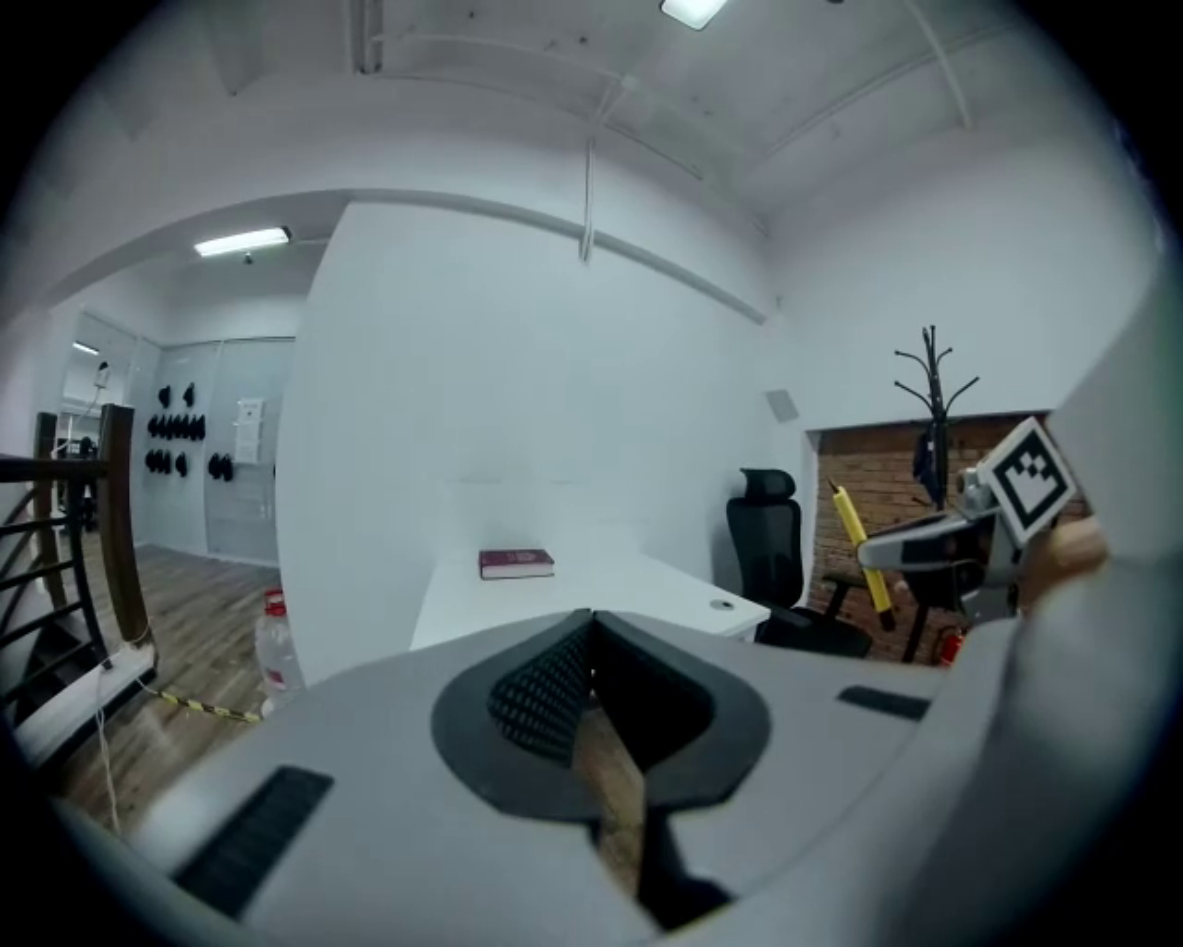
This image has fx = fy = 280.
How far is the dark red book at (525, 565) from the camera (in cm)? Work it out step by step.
Actual size ≈ 22.6 cm
Opposite edges: (479, 565), (553, 565)
Size in pixels = 553 - 479 = 74 px
Depth = focal length * actual size / size in pixels = 280 * 22.6 / 74 = 85.5 cm
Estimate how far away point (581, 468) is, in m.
1.061
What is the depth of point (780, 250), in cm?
152.9
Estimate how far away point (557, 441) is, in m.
1.025
